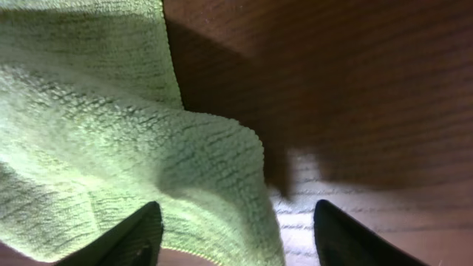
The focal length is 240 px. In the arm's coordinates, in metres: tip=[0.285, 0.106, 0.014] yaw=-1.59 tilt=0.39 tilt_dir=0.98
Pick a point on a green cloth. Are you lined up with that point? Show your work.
Green cloth: pixel (107, 150)
Where the gripper would land: (233, 220)
Gap right in the picture ~ -0.046 m
Gap up in the picture ~ 0.028 m
Picture right, in the arm's axes = (cos(yaw), sin(yaw)) = (cos(-1.59), sin(-1.59)) = (-0.019, -1.000)
Picture up, in the arm's axes = (-sin(yaw), cos(yaw)) = (1.000, -0.019)
Move = gap right * picture right + gap up * picture up = -0.046 * (-0.019, -1.000) + 0.028 * (1.000, -0.019) = (0.029, 0.045) m
Goal = tip + move = (0.285, 0.106) + (0.029, 0.045) = (0.314, 0.151) m
Length of the move = sqrt(0.029**2 + 0.045**2) = 0.054 m
Lined up (within 0.02 m)? 0.054 >= 0.02, so no
